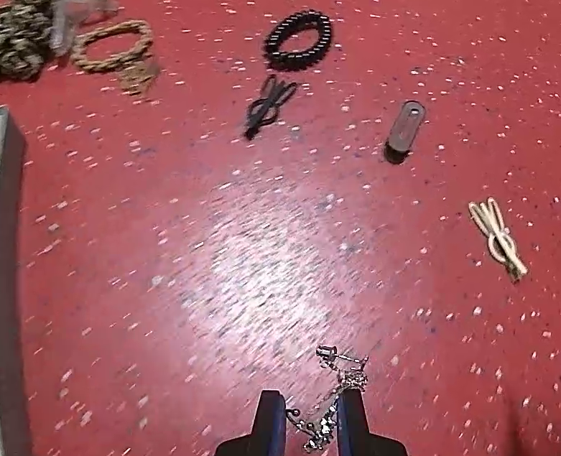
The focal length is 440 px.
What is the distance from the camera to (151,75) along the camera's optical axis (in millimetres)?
284

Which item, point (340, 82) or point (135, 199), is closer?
point (135, 199)

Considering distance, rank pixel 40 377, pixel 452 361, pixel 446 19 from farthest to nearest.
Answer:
pixel 446 19
pixel 452 361
pixel 40 377

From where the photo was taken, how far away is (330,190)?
0.256 meters

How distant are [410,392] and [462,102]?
0.693 ft

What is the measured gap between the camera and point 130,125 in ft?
0.874

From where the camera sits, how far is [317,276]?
23.4cm

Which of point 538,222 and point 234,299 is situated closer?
point 234,299

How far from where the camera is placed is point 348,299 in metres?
0.230

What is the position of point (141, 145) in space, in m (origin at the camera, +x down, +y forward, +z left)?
(-0.052, 0.260, 0.085)

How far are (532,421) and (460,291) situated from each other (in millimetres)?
90

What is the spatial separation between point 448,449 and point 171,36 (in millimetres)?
327

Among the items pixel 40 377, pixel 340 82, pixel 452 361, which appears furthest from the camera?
pixel 340 82

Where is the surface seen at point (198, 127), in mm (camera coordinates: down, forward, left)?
(-63, 269, 51)

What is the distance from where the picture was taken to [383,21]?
1.084ft

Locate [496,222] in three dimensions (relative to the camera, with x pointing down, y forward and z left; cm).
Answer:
(-0.7, 25.7, -13.6)

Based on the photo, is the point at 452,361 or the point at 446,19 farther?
the point at 446,19

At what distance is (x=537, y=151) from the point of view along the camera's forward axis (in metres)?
0.290

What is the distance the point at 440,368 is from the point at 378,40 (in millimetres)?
244

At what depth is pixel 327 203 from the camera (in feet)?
0.829

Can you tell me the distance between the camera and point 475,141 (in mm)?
285

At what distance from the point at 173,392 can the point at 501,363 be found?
18.0 centimetres

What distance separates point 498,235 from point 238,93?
0.618 feet
